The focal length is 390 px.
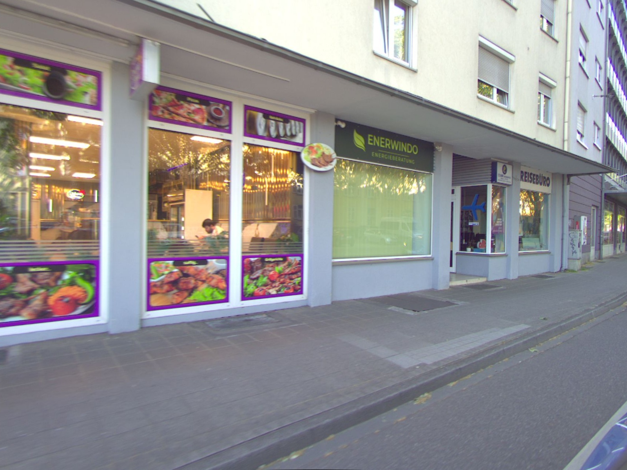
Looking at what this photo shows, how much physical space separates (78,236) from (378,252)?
5659 millimetres

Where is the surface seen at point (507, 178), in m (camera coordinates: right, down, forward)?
(5.15, -1.44, 10.27)

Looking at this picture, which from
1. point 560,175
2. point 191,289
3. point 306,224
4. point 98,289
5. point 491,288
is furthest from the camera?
point 560,175

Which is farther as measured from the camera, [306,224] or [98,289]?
[306,224]

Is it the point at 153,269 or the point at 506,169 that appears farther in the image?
the point at 506,169

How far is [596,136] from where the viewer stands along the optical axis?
16.5 meters

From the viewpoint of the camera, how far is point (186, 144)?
8989 millimetres

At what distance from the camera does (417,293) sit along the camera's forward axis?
25.6ft

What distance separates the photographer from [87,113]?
4.55 metres

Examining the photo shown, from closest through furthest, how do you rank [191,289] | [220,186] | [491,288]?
[191,289], [491,288], [220,186]

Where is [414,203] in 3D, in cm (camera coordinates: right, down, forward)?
(239, -73, 918)

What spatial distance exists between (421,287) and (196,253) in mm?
5074

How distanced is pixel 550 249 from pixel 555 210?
3.99 ft

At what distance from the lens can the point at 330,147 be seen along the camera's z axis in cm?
641

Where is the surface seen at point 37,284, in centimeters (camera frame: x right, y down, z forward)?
(-303, 52, 429)

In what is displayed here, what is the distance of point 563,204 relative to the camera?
12.6m

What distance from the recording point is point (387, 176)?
8.55m

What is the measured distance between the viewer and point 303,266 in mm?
6491

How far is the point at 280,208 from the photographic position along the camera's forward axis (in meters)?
7.24

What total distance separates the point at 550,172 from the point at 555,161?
143 centimetres

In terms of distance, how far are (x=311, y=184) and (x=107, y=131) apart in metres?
3.08

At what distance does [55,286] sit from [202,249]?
1.72m

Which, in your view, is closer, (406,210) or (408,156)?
(408,156)
